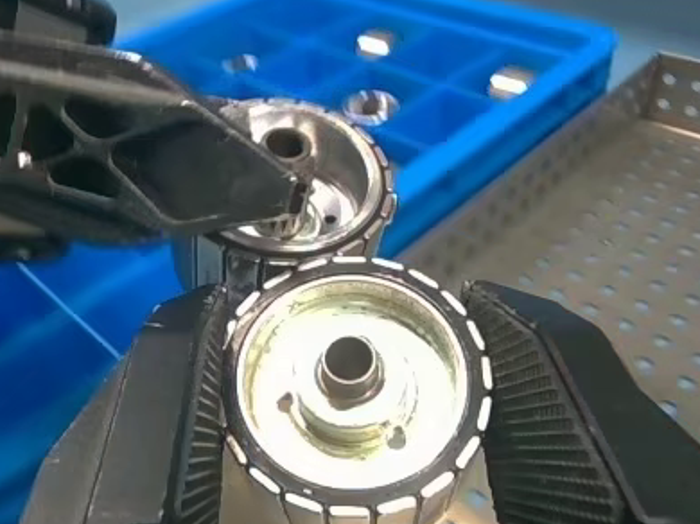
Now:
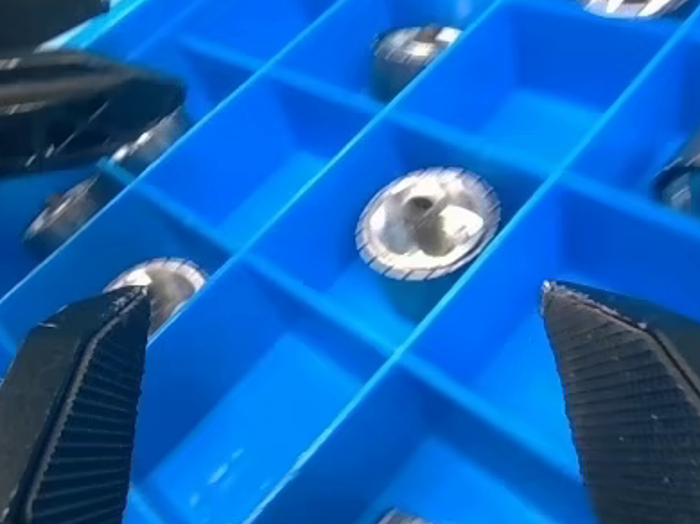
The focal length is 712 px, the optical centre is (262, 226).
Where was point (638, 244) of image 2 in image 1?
hidden
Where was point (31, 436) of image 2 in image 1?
on the gripper
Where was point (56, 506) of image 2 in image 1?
on the gripper
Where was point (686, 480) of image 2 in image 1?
on the gripper
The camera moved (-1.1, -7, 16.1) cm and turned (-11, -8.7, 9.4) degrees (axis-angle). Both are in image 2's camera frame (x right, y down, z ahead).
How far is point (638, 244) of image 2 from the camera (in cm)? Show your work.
Same point in image 1: hidden, so can't triangulate
Depth by eye ≈ 16.1 cm
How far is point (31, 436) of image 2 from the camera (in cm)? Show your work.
Same point in image 1: it moves with the camera, so can't triangulate
Depth by eye ≈ 6.6 cm
